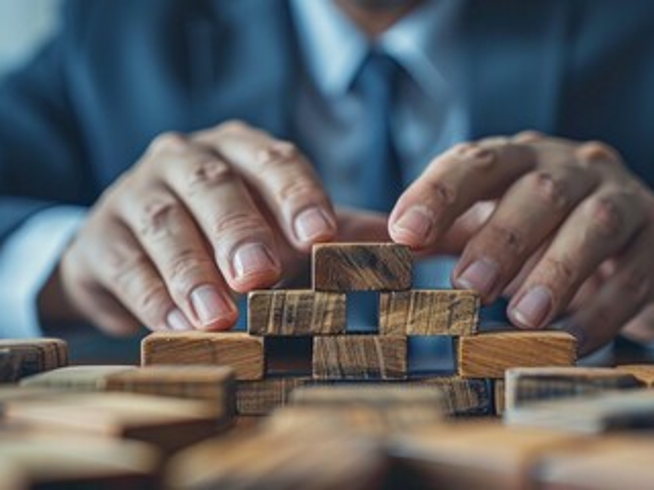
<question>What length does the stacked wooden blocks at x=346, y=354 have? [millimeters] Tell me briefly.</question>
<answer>Estimated 132 mm.</answer>
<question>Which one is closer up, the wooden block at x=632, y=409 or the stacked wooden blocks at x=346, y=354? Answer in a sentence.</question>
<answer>It looks like the wooden block is nearer.</answer>
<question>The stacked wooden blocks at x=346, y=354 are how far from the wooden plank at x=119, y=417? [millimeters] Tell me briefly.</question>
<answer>Approximately 107 mm.</answer>
